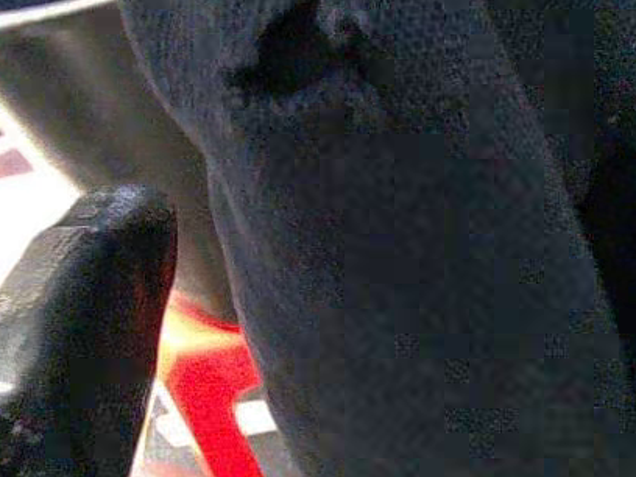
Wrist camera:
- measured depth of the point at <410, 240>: 7.2cm
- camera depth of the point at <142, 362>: 8.0cm
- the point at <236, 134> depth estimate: 7.1cm
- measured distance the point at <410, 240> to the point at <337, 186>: 1.1cm
